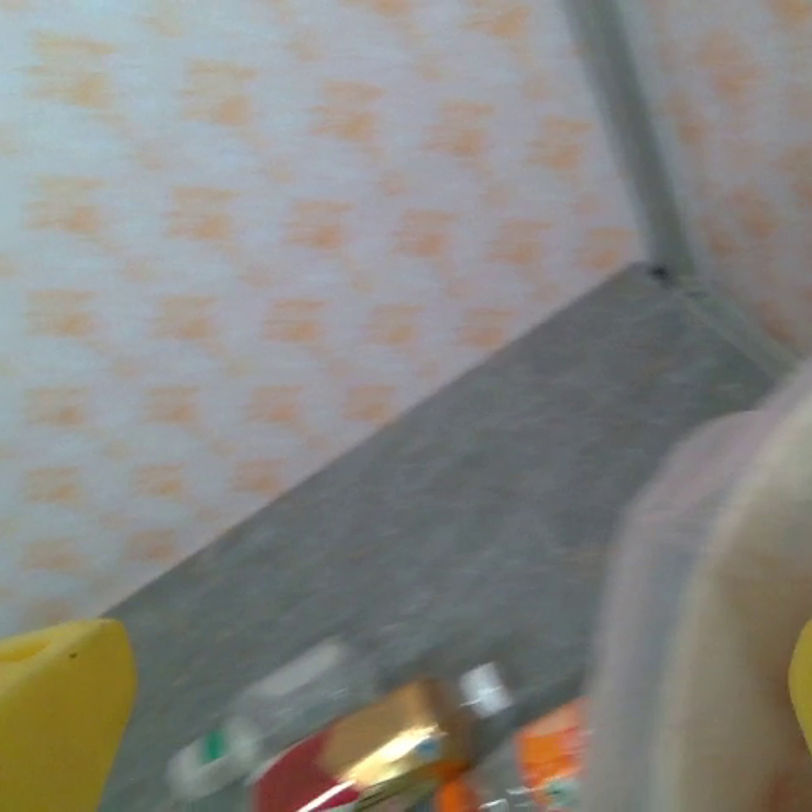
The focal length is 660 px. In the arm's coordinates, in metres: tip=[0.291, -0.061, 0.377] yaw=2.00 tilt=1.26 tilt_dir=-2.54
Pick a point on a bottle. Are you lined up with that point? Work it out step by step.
Bottle: pixel (330, 677)
Spot straight below the gripper: (606, 763)
Error right in the picture ≈ -0.262 m
Error up in the picture ≈ 0.144 m
Picture right, in the arm's axes = (cos(yaw), sin(yaw)) = (cos(2.00), sin(2.00)) = (-0.416, 0.909)
Picture up, in the arm's axes = (-sin(yaw), cos(yaw)) = (-0.909, -0.416)
Move = error right × picture right + error up × picture up = -0.262 × (-0.416, 0.909) + 0.144 × (-0.909, -0.416) = (-0.022, -0.298) m
Goal = tip + move = (0.291, -0.061) + (-0.022, -0.298) = (0.269, -0.359) m
Length of the move = √((-0.022)² + (-0.298)²) = 0.299 m
Lined up (within 0.02 m)? 0.299 ≥ 0.02, so no
